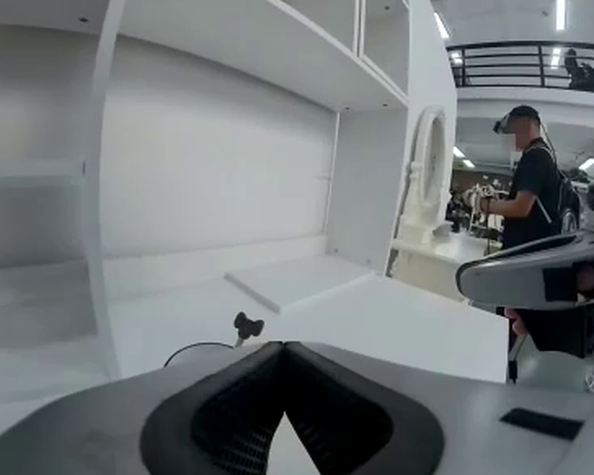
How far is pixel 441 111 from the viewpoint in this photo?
4.357 feet

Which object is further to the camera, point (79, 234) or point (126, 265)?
point (126, 265)

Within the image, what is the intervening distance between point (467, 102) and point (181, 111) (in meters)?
4.394

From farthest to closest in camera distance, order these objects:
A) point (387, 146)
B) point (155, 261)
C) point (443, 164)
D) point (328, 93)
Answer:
point (443, 164) > point (387, 146) > point (328, 93) > point (155, 261)

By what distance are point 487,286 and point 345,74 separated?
1.632 feet

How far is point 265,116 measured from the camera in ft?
1.888

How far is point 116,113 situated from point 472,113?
4.459 meters

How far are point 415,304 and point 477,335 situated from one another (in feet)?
0.513

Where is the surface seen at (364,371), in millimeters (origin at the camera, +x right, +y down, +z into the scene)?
(23, 45, 77)

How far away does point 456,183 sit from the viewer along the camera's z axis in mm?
5620

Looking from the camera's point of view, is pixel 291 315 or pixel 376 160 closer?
pixel 291 315

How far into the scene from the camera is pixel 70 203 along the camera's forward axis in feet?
1.086

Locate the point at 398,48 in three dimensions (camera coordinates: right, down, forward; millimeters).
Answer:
(304, -537, 576)

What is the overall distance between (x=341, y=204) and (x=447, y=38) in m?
5.806

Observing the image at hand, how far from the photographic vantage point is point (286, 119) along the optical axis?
2.049 ft

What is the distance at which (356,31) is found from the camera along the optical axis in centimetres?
38.6

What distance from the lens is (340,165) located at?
78.4 centimetres

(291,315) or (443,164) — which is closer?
(291,315)

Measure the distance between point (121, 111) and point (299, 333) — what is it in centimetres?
50.6

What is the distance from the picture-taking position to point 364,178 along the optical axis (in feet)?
2.398

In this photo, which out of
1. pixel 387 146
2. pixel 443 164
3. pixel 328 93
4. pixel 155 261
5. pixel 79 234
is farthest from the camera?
pixel 443 164

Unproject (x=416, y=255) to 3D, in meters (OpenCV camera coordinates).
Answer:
(0.575, 0.090, 1.135)

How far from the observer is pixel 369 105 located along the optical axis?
2.117ft
